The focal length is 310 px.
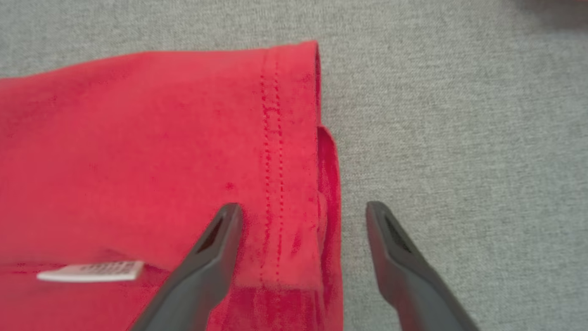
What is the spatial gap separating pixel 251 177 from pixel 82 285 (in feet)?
0.276

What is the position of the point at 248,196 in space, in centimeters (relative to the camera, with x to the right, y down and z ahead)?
(-1.5, 1.1, 10.5)

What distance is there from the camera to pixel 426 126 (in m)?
0.136

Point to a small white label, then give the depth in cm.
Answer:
(92,270), 10.6 cm

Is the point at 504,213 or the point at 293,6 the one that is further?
the point at 293,6

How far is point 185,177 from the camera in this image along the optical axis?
109mm

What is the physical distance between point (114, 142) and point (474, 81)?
15.0 centimetres

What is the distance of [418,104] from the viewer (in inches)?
5.44

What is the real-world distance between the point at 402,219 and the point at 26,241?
0.476 feet

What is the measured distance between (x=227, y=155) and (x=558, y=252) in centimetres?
13.9

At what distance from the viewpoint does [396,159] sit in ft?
0.438

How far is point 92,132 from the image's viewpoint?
113 millimetres

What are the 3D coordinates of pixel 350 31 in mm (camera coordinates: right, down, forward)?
(25, -61, 146)

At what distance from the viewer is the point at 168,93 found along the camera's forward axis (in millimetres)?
110

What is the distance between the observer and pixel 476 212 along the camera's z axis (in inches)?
5.07

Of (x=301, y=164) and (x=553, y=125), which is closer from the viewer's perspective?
(x=301, y=164)

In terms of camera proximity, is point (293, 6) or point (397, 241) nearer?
point (397, 241)

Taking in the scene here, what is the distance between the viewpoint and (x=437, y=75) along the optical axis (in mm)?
141
